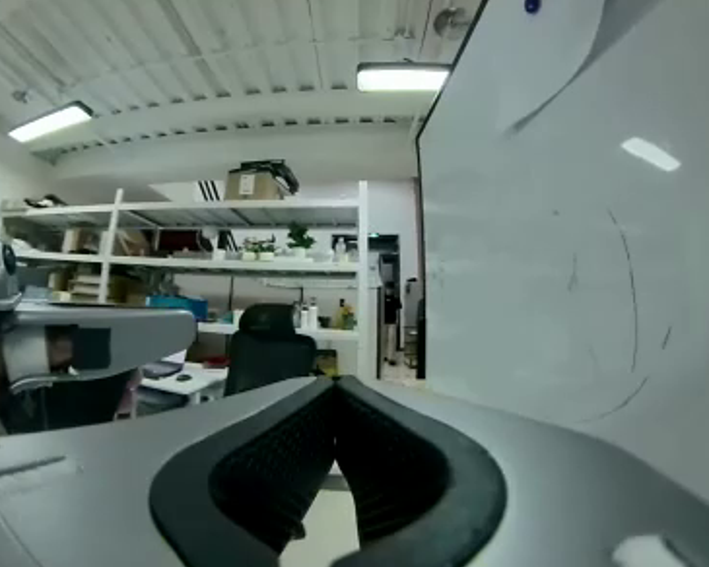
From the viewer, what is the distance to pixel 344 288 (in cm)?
350.5

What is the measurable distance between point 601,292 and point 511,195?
207mm

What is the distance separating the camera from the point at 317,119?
7.807ft

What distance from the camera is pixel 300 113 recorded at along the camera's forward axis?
2246 mm

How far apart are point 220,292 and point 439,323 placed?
3.35 metres

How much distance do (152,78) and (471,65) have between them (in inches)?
100.67

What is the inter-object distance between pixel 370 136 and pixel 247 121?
1.18m

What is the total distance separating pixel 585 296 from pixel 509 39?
390 millimetres

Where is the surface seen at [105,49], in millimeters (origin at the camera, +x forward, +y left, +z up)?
(1289, 1841, 1644)

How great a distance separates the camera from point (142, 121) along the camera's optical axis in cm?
212.0

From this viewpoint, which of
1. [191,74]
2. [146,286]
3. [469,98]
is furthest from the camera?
[146,286]

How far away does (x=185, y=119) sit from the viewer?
7.107 ft

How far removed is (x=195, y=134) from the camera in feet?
8.25

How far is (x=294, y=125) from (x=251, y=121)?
0.42 metres

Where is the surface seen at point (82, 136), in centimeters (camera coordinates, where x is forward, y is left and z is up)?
(219.2, 299.5, 148.7)

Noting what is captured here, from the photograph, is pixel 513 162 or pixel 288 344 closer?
pixel 513 162

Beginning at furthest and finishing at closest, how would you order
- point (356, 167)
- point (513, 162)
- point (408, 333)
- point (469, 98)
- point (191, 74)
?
point (408, 333), point (356, 167), point (191, 74), point (469, 98), point (513, 162)

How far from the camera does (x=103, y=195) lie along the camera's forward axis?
294.5 cm

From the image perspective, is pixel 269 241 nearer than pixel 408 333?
Yes

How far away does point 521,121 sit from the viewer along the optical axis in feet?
1.15

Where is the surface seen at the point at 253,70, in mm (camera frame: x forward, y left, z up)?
(1788, 771, 1605)

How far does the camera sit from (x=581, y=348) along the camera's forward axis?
276 millimetres

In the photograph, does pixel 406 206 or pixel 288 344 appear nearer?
pixel 288 344
